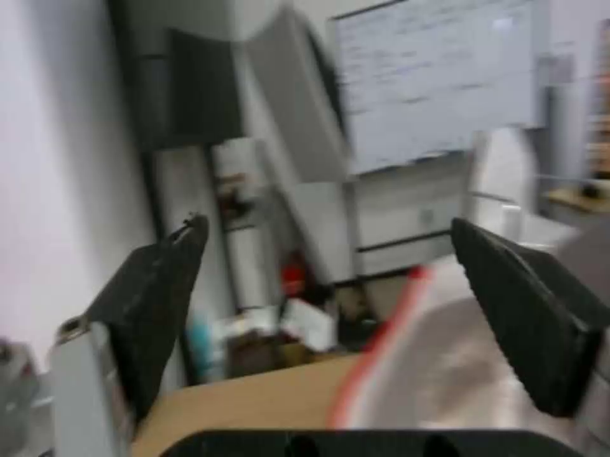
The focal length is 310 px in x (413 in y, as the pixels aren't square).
Estimate the camera's range to the surface at (131, 57).
Estimated at 68.1 cm.
Is the surface at (246, 345) in front of the surface at (41, 290), as seen from the camera?
no
Quick one: the surface at (374, 331) or the surface at (460, 230), which is farther out from the camera?
I'd go with the surface at (374, 331).
For the surface at (100, 105) and the surface at (555, 394), whose distance to the camera is larger?
The surface at (100, 105) is the more distant one.
how far away is the surface at (374, 331) from the surface at (555, 394)
Looks like 215.2 cm.
Distance from the surface at (460, 230) to the surface at (100, 105)?
They're about 87.2 cm apart.
